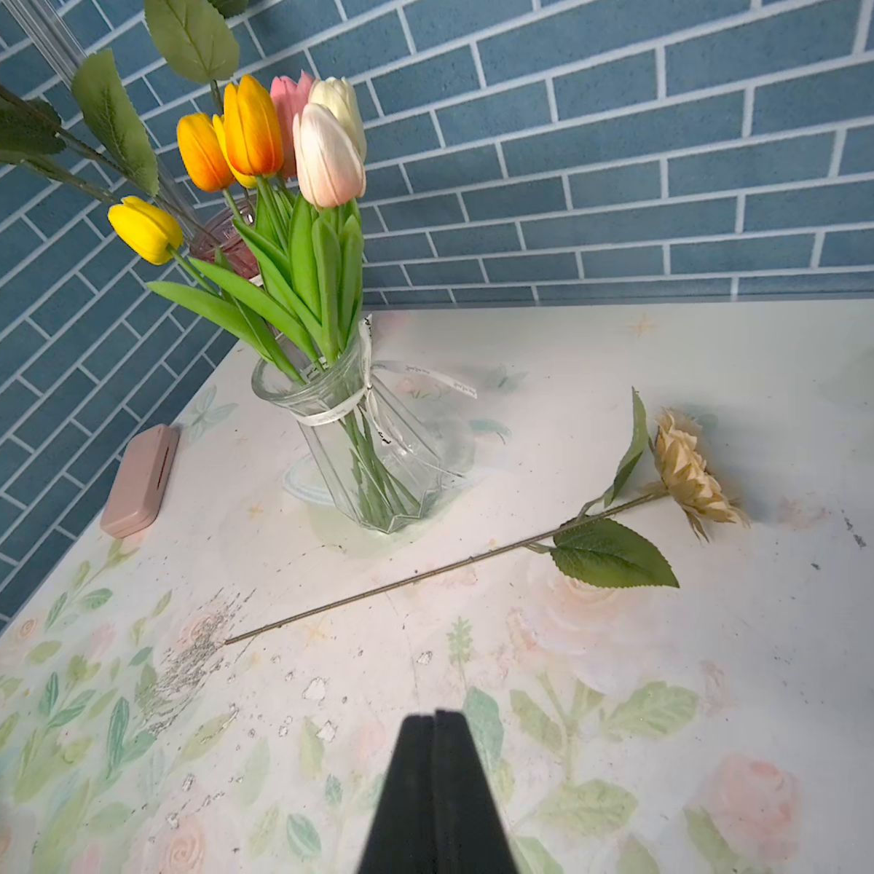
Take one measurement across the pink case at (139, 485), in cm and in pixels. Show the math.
Physical size ≈ 15.7 cm
Edges: (121, 538), (162, 425)
Size in pixels = sqrt((162 - 121)^2 + (538 - 425)^2) = 120 px
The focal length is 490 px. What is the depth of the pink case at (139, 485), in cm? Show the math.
Depth = focal length * physical size / size in pixels = 490 * 15.7 / 120 = 64.1 cm
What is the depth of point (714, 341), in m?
0.471
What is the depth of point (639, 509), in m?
0.401
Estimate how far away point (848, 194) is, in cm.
40.4
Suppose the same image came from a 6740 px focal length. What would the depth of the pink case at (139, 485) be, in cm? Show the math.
Depth = focal length * physical size / size in pixels = 6740 * 15.7 / 120 = 881.8 cm
